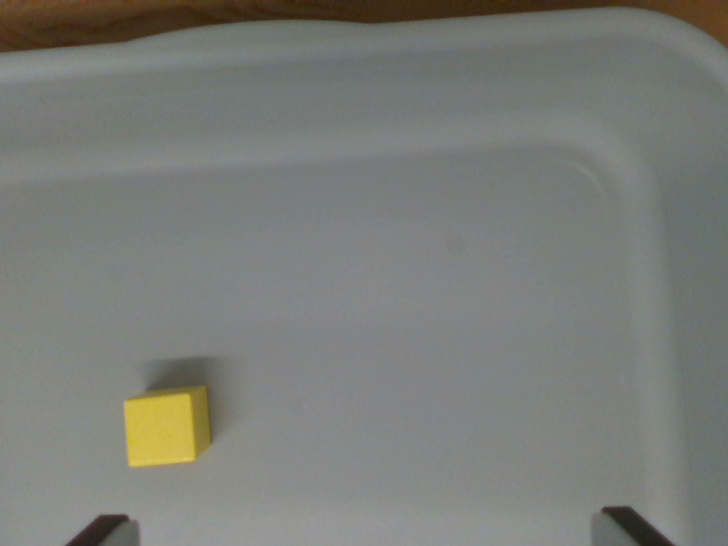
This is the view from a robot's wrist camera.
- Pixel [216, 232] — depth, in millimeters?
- 500 millimeters
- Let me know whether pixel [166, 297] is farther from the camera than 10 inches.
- yes
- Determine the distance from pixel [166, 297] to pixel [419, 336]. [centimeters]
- 18.3 centimeters
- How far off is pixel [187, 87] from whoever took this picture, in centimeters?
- 48.7 centimeters
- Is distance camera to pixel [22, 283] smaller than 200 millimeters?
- no
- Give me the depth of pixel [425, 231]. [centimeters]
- 50.2 centimeters
